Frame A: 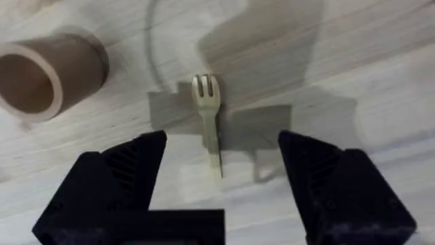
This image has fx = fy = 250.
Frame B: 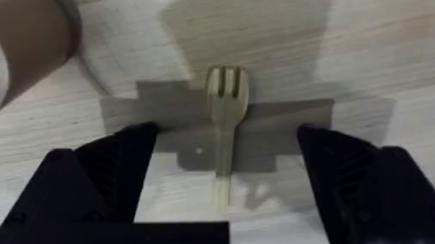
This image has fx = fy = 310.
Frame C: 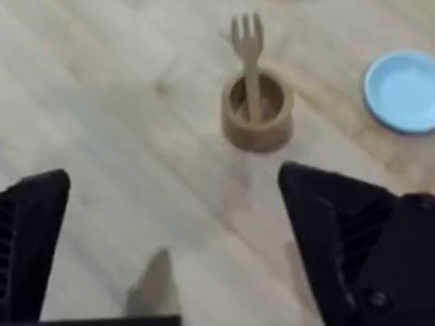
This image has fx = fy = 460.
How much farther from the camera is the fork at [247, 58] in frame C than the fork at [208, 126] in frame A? 13.5cm
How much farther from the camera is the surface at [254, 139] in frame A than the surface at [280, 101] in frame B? 4.8cm
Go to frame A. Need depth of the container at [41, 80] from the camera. About 20.9cm
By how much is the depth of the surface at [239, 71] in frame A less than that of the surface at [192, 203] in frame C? 19.5cm
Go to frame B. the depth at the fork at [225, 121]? About 19.8cm
